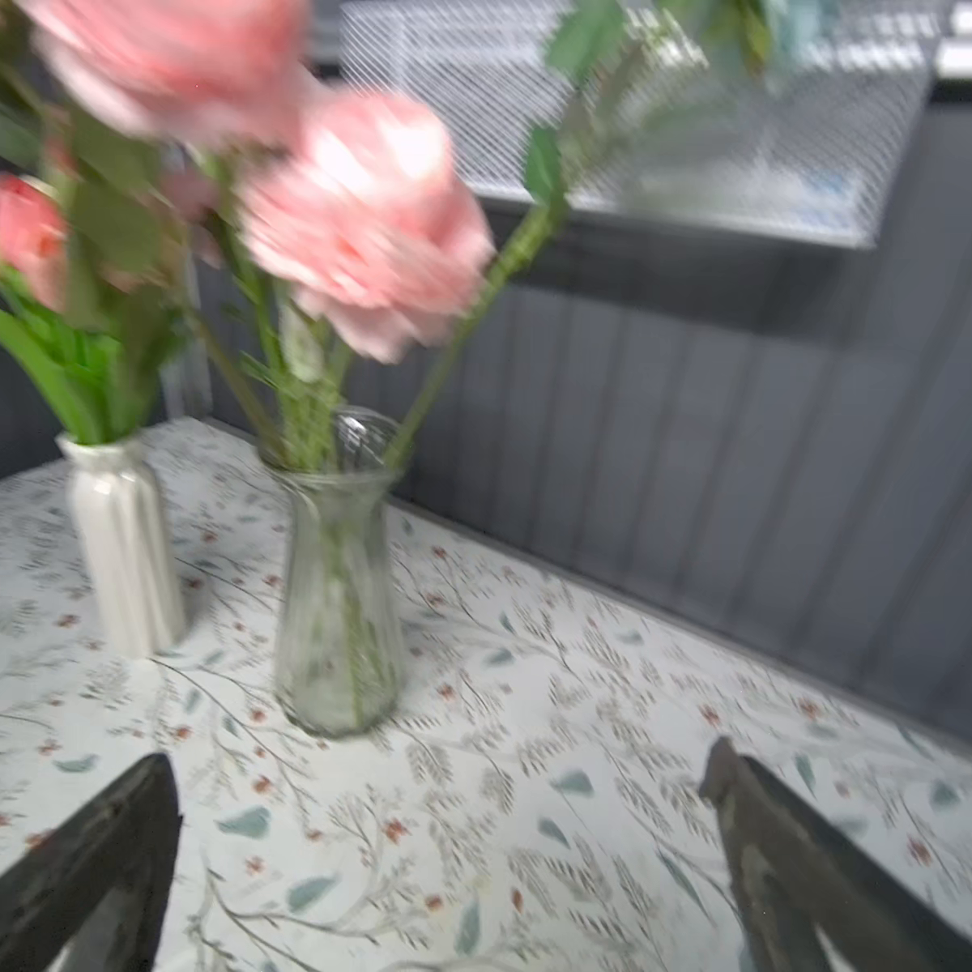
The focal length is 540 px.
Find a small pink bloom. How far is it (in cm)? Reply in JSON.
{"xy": [27, 220], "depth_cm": 28.8}
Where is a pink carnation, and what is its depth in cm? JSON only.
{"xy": [368, 224], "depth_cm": 16.0}
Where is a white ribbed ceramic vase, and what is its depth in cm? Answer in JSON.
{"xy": [114, 488], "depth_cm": 38.2}
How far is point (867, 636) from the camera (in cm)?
47.7
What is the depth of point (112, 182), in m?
0.237
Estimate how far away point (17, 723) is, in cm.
39.6
